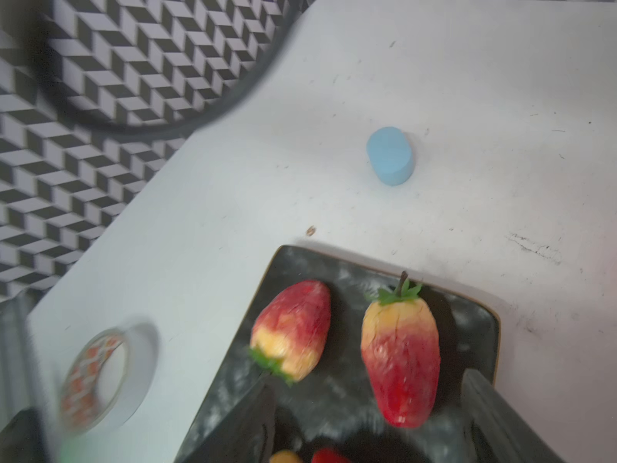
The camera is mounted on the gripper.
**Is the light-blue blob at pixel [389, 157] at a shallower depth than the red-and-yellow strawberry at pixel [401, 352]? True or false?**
false

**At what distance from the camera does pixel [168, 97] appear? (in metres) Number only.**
0.457

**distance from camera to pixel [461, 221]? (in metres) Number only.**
0.208

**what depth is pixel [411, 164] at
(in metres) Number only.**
0.239

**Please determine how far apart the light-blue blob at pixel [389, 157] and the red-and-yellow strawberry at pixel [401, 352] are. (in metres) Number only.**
0.166

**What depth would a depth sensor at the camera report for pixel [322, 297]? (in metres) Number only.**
0.205

